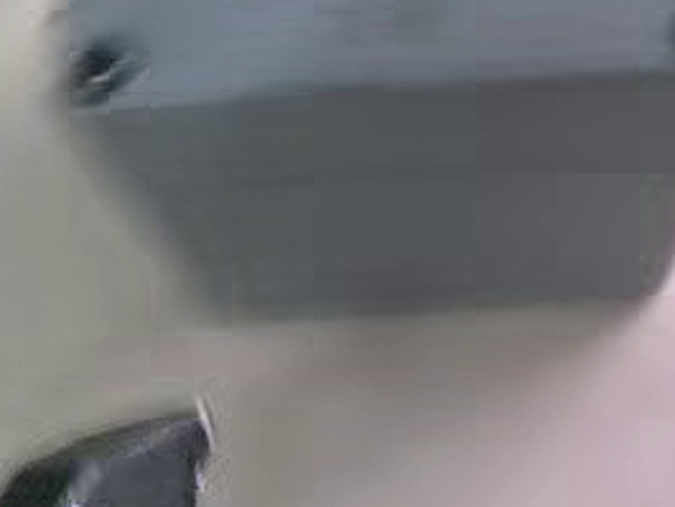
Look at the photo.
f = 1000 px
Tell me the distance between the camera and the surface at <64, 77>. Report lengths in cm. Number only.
11.1
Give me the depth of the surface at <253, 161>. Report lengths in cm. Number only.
11.6
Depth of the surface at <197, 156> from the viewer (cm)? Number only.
11.5
